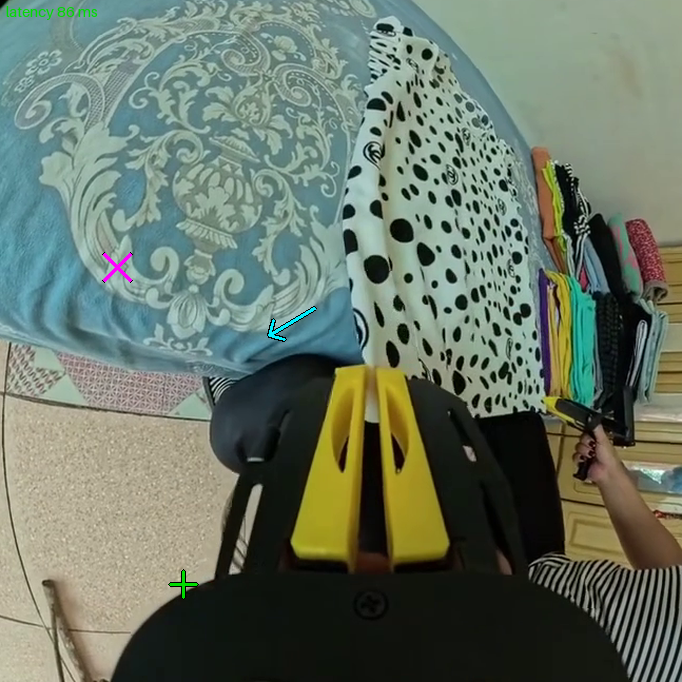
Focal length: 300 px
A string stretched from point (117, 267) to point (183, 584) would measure 0.84 m.
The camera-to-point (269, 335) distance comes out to 0.24 m.
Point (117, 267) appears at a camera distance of 0.16 m.
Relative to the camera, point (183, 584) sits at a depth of 0.56 m.
